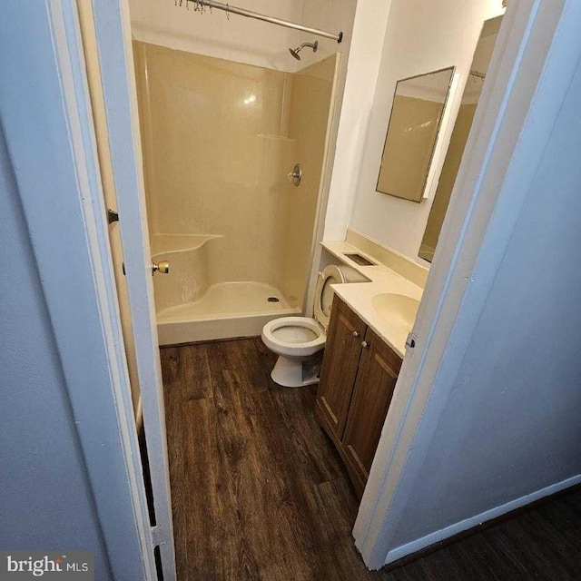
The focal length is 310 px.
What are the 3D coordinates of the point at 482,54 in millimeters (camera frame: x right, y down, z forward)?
(792, -975, 1261)

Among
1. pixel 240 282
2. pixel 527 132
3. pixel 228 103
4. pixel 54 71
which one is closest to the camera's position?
pixel 54 71

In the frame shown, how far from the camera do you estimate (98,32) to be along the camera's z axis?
0.48 metres

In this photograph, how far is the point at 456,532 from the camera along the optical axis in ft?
4.22

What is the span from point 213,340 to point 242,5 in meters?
2.51

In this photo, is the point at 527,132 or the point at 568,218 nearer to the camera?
the point at 527,132

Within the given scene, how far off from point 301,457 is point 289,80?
9.23 ft

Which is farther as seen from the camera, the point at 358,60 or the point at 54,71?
the point at 358,60

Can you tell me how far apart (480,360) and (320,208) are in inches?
60.8

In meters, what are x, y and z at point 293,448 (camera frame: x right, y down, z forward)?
(0.02, 0.83, 1.61)

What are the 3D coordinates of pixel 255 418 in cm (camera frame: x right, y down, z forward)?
(-20, 74, 175)

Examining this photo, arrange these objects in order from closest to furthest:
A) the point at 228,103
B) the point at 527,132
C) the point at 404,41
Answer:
1. the point at 527,132
2. the point at 404,41
3. the point at 228,103

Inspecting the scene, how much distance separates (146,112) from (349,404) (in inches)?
99.6

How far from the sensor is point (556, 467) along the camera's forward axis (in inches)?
54.2

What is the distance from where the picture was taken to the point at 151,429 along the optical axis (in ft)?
2.60

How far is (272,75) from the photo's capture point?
2.52 m

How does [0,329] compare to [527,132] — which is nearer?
[0,329]

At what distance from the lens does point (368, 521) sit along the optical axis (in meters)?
1.13

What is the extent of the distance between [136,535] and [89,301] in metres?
0.66

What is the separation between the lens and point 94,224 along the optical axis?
0.49m

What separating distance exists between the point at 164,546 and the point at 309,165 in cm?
229

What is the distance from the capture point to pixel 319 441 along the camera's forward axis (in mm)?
1656

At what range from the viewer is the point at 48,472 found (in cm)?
63
